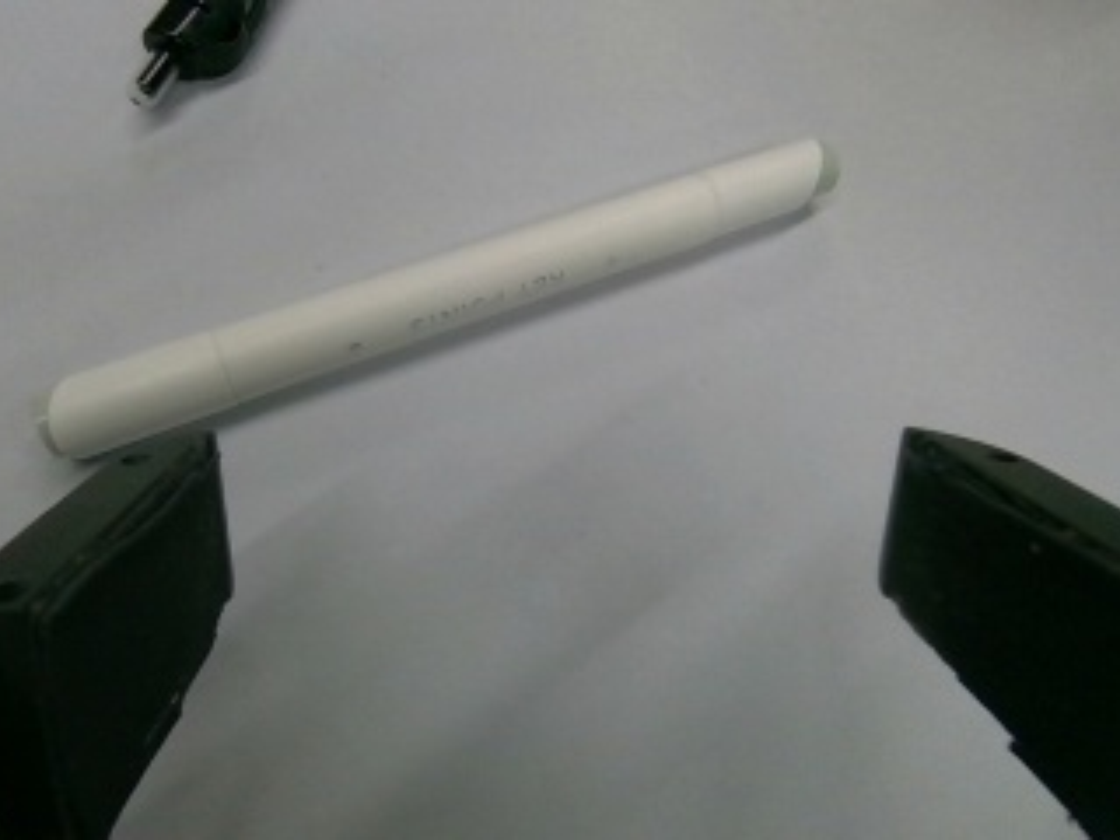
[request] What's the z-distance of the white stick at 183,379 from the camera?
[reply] 121 millimeters
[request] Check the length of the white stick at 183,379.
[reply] 151 millimeters
